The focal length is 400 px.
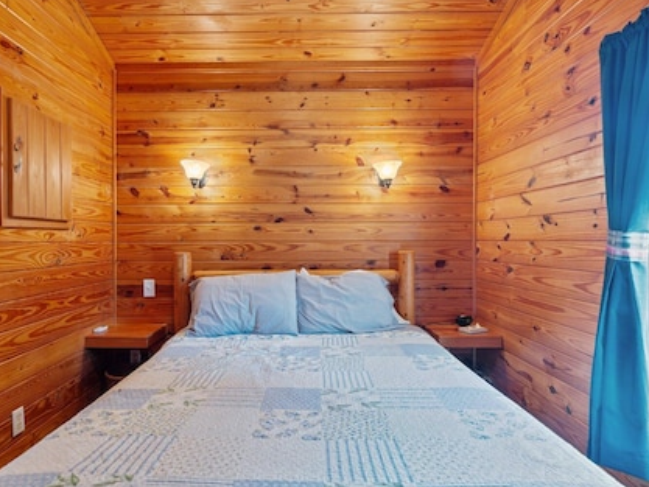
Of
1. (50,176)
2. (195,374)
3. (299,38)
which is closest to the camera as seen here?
(195,374)

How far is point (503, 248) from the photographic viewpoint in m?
2.49

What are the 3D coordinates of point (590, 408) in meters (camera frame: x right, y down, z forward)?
(0.96, 0.60, 1.56)

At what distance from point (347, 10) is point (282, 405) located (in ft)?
7.07

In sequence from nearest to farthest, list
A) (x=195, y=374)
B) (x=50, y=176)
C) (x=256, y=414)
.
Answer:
1. (x=256, y=414)
2. (x=195, y=374)
3. (x=50, y=176)

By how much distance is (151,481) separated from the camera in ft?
2.98

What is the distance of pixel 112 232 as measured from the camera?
8.79 feet

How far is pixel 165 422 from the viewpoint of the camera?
1.21 m

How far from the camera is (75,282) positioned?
7.41ft

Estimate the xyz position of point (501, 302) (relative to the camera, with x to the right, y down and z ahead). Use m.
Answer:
(1.05, 0.35, 2.52)

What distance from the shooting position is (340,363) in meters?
1.83

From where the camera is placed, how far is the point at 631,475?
1.46 metres

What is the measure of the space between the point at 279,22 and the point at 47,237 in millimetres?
1781

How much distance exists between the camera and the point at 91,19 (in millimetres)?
2308

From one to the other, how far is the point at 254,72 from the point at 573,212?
2044mm

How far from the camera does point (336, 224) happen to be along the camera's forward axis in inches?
109

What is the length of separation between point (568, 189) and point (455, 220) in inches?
38.6

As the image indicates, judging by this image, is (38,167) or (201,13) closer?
(38,167)

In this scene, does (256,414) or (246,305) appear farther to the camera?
(246,305)

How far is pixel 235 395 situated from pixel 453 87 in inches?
95.9

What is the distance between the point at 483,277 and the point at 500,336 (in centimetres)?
42

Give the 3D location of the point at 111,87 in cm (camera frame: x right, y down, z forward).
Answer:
(-146, -107, 263)

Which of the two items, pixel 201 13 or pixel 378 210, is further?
pixel 378 210
